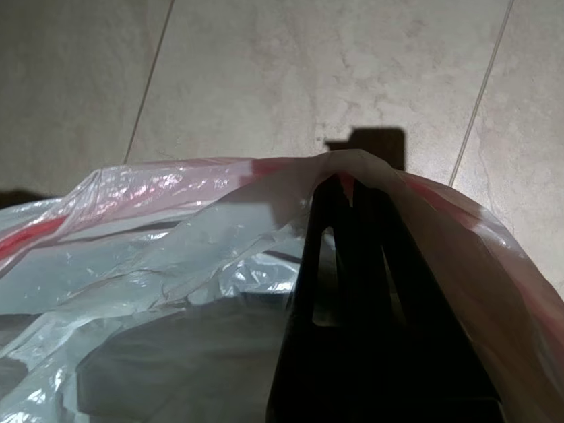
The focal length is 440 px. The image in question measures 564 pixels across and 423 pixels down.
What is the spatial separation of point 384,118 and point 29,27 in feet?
1.249

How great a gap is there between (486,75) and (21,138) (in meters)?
0.464

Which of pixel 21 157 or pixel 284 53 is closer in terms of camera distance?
pixel 284 53

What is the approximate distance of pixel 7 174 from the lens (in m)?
0.479

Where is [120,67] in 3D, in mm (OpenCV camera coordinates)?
(-160, -144, 446)

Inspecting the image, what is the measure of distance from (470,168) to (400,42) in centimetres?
12.8

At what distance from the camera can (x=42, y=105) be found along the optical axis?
468mm

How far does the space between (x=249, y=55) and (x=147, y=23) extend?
0.367 ft

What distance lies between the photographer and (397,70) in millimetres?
381

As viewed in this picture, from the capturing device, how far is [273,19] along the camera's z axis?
409mm

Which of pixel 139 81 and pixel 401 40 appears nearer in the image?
pixel 401 40

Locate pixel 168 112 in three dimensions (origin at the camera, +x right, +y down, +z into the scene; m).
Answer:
(-0.110, -0.097, 0.434)

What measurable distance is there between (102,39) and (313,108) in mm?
229

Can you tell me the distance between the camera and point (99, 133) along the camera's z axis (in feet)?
1.483

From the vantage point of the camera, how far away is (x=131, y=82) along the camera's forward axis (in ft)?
1.454

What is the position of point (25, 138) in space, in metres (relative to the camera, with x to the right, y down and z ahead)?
(-0.266, -0.076, 0.473)

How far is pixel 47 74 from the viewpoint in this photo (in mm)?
466

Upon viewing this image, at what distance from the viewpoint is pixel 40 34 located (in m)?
0.468

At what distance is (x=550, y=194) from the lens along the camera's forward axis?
1.150 ft

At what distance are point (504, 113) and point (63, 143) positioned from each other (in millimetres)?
427

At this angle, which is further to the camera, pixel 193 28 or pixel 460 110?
pixel 193 28
